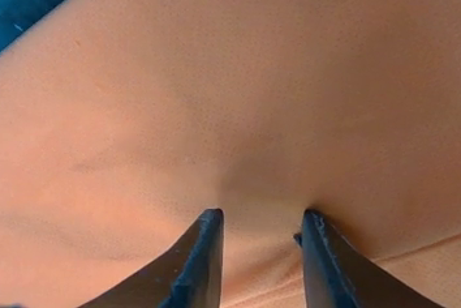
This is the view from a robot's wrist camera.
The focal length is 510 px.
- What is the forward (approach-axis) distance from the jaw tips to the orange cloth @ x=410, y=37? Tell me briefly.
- That'd be 18 millimeters.
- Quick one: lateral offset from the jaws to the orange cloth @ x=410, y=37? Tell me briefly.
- Just about 36 millimeters to the right.
